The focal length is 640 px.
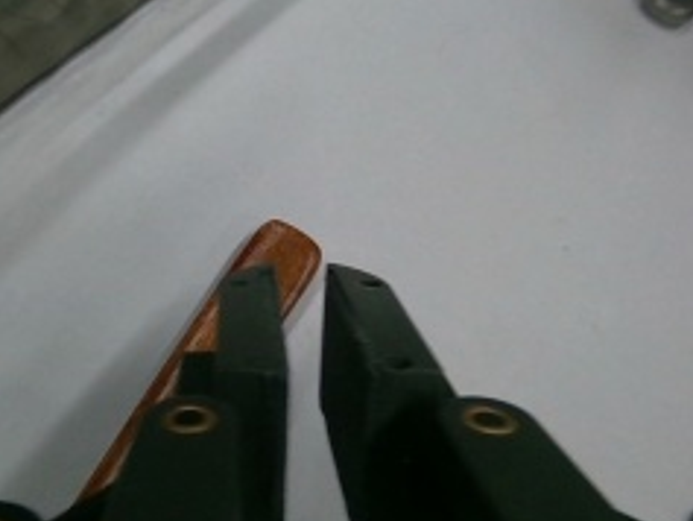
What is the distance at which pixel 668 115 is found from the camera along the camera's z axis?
0.694ft

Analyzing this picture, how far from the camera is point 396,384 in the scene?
7.6 centimetres

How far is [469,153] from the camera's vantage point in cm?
18.0

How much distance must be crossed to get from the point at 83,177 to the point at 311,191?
5.5cm

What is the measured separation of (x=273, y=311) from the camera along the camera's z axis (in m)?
0.090

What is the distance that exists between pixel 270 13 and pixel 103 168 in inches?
2.97

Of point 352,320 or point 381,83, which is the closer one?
point 352,320

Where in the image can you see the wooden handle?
(279, 250)

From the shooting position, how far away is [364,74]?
7.26 inches

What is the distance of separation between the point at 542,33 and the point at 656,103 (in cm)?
4.1

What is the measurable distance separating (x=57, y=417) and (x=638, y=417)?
125 millimetres

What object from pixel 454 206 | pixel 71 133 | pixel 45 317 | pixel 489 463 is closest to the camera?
pixel 489 463

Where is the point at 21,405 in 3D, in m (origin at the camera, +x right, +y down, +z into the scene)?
(-0.062, 0.028, 0.112)

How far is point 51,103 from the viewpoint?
0.148 metres

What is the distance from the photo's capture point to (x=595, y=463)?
0.143 meters

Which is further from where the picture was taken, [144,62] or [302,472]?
[144,62]

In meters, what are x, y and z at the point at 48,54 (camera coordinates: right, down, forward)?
(-0.073, -0.051, 0.146)

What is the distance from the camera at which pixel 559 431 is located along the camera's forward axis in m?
0.144
